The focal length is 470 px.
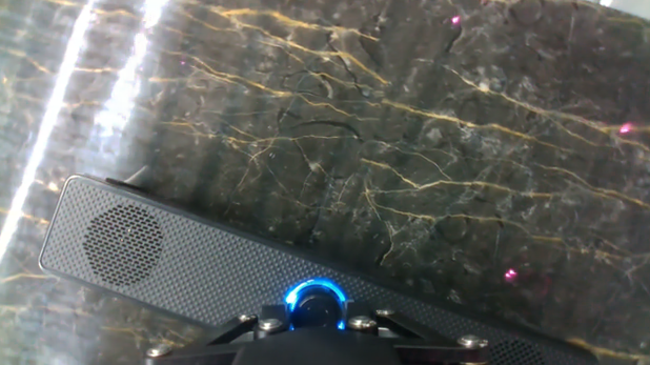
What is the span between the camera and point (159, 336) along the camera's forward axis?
333mm

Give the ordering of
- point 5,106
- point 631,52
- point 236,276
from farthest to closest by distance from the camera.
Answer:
point 5,106
point 631,52
point 236,276

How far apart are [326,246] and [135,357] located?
0.156 m

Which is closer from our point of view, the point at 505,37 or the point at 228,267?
the point at 228,267

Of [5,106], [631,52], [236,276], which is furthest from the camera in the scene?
[5,106]

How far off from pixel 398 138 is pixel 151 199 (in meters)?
0.158

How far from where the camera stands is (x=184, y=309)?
26.5cm

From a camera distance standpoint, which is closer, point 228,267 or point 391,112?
point 228,267

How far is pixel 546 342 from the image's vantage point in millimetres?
236

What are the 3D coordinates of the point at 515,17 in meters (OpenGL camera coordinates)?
(0.123, 0.106, -0.306)

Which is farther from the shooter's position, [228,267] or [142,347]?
[142,347]

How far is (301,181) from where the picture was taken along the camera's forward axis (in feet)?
1.051

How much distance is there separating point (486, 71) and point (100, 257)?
0.854 ft

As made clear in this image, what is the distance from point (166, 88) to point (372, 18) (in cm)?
14.5

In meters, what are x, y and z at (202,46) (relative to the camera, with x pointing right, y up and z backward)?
(-0.082, 0.090, -0.316)

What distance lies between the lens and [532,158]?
1.023 feet

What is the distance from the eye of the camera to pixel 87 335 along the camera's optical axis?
0.335m

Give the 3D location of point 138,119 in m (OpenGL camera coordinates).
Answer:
(-0.126, 0.043, -0.322)

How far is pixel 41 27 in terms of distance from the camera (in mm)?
320

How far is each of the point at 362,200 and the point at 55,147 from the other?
0.698ft

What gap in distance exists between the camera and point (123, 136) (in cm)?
32.3

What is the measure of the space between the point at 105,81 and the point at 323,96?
0.147 meters

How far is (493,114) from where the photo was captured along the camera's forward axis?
0.311 meters
